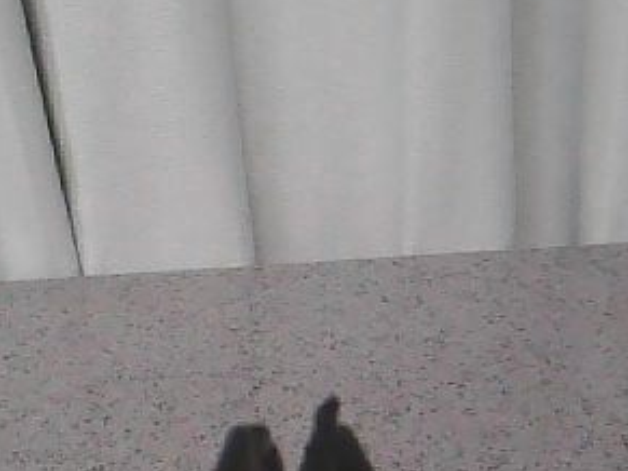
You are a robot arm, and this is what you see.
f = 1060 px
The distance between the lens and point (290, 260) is 674 mm.
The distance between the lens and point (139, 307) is 598 mm.
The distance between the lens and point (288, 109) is 630 mm.
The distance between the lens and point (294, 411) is 512 mm.
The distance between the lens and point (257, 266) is 637 mm.
